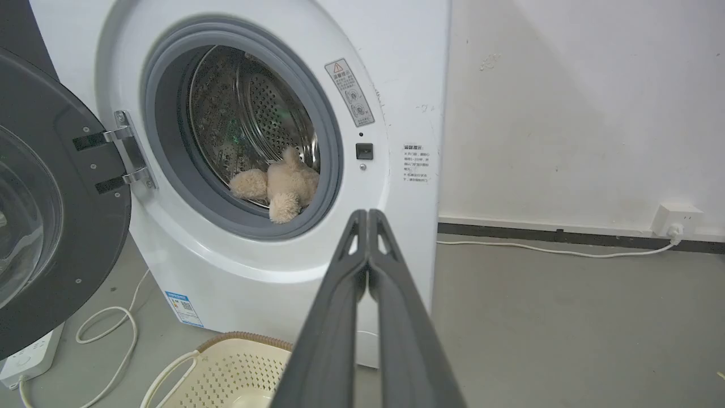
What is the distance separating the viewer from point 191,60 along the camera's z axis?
41.2 cm

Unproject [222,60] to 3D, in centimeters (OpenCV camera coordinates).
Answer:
(-23.4, -23.9, 46.5)

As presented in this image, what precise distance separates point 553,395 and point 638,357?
221 mm

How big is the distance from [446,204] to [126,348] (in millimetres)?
978

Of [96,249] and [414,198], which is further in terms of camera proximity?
[96,249]

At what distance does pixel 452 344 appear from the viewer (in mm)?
618

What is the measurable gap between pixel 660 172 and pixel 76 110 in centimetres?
127.3

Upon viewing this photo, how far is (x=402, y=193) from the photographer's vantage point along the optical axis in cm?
35.2

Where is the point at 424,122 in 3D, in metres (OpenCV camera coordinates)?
(0.070, -0.087, 0.305)

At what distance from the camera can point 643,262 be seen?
0.77 metres

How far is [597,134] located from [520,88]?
23.9 cm

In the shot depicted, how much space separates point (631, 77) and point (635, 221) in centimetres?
42.1

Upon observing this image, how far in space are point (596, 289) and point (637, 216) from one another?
0.28 metres

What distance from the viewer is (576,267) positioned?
2.564 feet

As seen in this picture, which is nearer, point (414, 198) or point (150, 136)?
point (414, 198)

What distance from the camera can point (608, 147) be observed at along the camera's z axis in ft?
2.37

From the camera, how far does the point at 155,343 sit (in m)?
0.68

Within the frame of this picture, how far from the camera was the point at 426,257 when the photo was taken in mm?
387

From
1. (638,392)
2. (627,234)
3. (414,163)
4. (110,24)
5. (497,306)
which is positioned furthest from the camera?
(627,234)

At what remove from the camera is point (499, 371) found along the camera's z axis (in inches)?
21.90

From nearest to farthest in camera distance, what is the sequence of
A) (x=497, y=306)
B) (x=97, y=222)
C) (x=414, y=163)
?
(x=414, y=163)
(x=97, y=222)
(x=497, y=306)

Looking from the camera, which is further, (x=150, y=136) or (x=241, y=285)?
(x=241, y=285)

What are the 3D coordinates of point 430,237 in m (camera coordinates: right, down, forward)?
(0.094, 0.048, 0.371)
